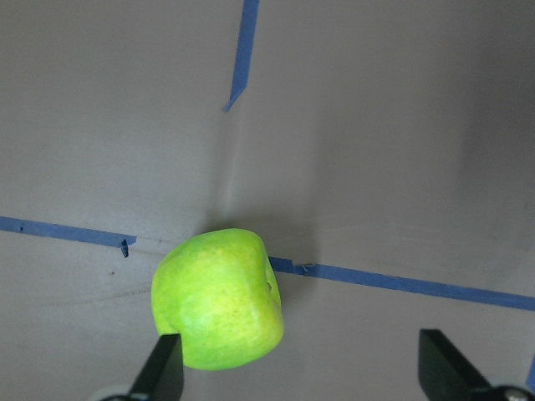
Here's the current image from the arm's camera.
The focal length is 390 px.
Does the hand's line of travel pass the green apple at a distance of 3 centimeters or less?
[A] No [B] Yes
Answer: [A] No
